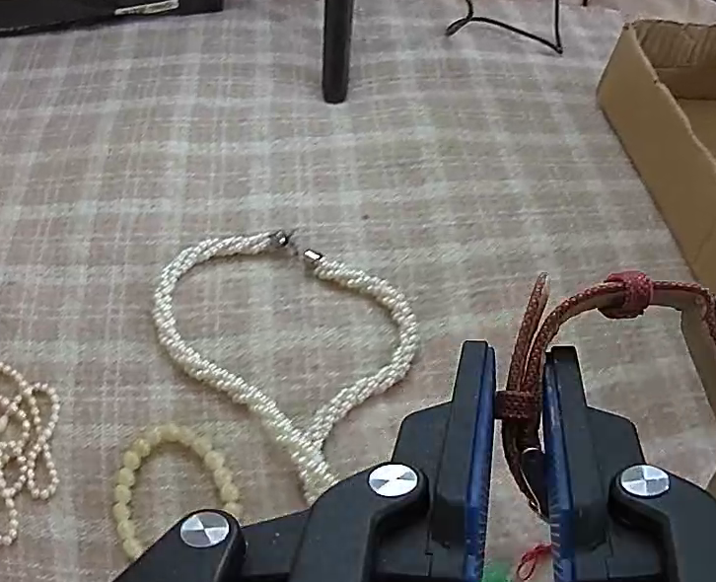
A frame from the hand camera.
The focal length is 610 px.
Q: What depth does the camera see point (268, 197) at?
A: 31.2 cm.
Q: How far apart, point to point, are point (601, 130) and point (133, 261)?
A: 29.0 cm.
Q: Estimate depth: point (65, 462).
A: 23.2 cm.
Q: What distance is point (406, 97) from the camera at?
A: 35.8 cm.
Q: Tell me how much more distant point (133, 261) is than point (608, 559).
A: 21.9 cm.
